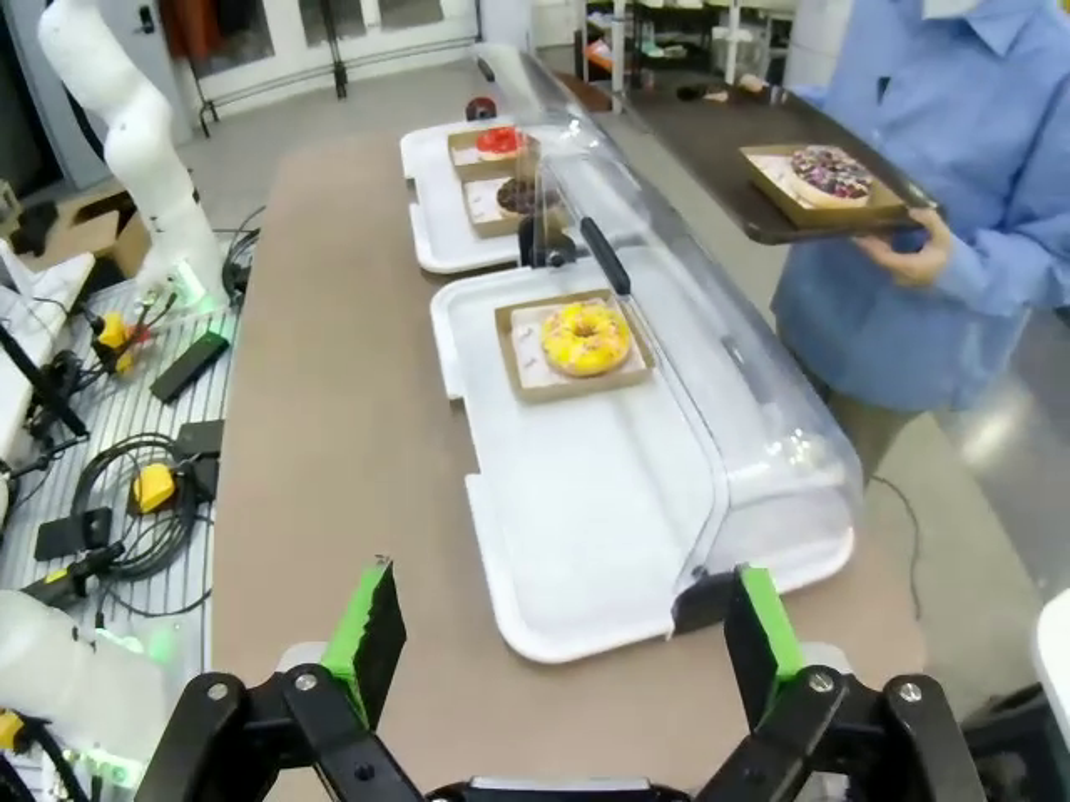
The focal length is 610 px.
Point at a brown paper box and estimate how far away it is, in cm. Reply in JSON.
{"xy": [614, 380], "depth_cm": 60.5}
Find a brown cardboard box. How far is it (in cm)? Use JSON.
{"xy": [97, 224], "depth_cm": 211.6}
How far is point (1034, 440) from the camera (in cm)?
158.0
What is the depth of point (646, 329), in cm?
41.1
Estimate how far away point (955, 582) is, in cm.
131.8
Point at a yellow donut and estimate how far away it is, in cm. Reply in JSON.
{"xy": [585, 335], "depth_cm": 63.6}
